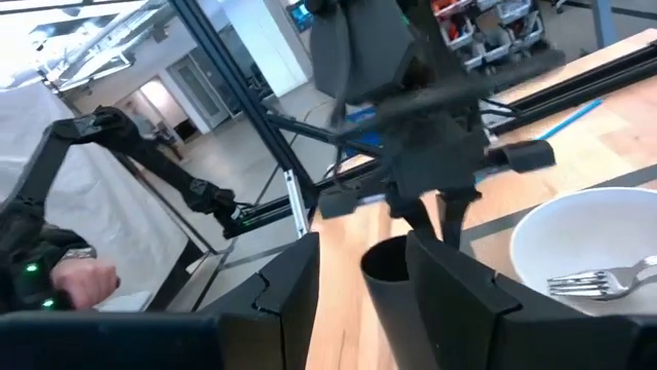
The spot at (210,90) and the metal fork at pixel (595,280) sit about 5.49 m from each other.
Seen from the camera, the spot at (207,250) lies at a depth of 2.82 m.
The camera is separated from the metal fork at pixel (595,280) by 0.31 m.
